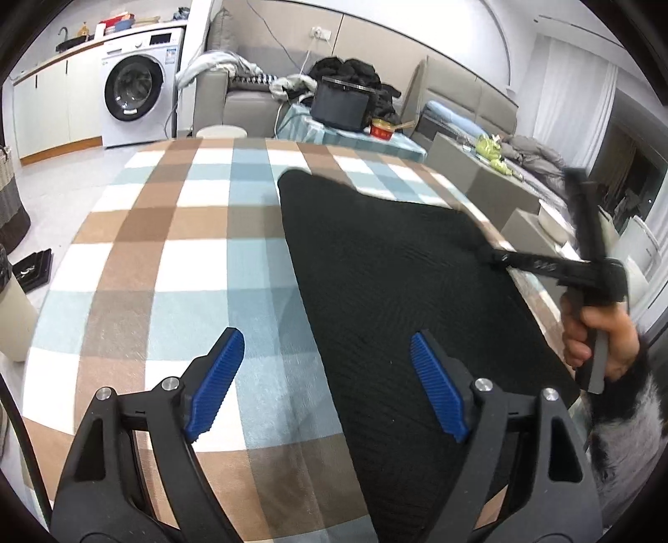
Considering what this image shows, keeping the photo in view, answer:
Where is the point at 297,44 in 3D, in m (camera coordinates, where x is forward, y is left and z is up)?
(1.777, 0.252, 2.074)

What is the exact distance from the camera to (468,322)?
8.74 inches

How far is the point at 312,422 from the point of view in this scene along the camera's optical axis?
0.150m

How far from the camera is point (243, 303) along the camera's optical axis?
207 mm

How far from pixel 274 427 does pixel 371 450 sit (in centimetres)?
6.4

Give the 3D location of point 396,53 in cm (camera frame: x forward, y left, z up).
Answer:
(205.5, -80.1, 230.4)

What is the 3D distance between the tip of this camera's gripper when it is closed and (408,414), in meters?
0.087

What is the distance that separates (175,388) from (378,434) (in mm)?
123

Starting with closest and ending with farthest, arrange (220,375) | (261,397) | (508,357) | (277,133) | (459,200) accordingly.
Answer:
(220,375), (261,397), (508,357), (459,200), (277,133)

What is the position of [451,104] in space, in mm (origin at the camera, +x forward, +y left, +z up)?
(2450, -1566, 1954)

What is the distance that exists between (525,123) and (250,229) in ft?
14.177

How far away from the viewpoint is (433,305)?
22.9cm

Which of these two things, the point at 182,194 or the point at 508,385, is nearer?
the point at 508,385

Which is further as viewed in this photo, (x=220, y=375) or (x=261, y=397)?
(x=261, y=397)

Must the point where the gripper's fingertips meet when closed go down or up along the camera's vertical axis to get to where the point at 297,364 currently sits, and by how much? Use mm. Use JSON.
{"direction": "down", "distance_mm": 39}

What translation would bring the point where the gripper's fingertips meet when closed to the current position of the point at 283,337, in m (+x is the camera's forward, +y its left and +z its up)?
(0.063, 0.031, -0.022)

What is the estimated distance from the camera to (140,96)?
1.275m

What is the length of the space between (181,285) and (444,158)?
1098 millimetres

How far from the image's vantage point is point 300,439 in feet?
0.458

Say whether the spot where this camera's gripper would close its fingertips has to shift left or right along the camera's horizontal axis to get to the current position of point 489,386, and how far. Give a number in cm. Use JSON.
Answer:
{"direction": "right", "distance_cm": 5.6}

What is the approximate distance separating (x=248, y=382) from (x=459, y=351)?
6.94 inches

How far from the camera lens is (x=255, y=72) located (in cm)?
144.8

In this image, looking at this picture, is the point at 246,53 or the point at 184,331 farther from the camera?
the point at 246,53

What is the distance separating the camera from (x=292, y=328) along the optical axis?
200 millimetres

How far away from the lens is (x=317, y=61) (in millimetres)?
1939

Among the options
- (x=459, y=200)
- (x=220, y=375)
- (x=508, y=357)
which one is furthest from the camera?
(x=459, y=200)

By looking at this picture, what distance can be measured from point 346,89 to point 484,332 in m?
1.149
